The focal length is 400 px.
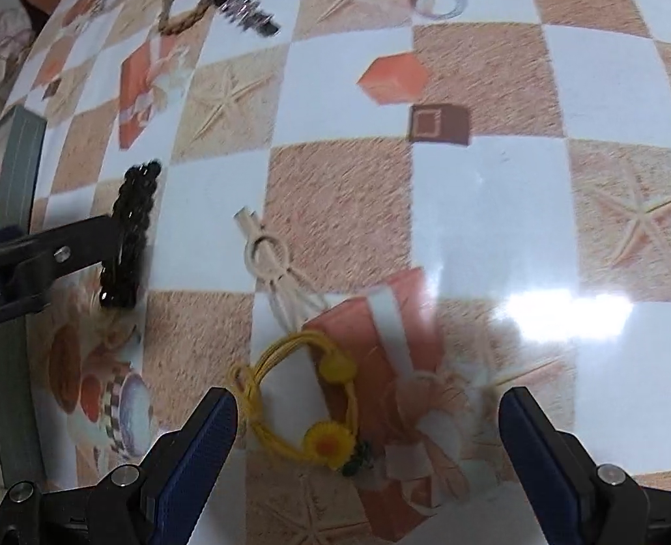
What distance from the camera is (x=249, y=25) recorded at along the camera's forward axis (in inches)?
8.06

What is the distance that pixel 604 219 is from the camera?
5.01 inches

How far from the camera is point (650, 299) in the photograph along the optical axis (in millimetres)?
116

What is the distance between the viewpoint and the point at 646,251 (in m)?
0.119

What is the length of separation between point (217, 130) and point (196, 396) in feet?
0.429

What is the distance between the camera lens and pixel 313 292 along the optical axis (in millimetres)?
159

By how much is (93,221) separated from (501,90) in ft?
0.593

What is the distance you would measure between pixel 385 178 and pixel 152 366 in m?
0.140

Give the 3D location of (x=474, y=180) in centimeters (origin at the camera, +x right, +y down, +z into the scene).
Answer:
(5.4, -3.6, 14.7)

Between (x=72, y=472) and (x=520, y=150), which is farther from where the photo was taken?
(x=72, y=472)

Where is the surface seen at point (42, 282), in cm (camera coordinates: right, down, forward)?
(-9.8, 0.2, 10.7)

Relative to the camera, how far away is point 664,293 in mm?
114

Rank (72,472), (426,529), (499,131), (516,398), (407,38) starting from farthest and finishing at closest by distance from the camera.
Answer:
(72,472), (407,38), (499,131), (426,529), (516,398)

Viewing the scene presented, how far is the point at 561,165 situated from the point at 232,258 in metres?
0.144

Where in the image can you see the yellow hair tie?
[305, 398]

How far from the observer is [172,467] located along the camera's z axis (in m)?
0.076

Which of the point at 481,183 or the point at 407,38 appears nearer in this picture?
the point at 481,183

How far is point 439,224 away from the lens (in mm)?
148
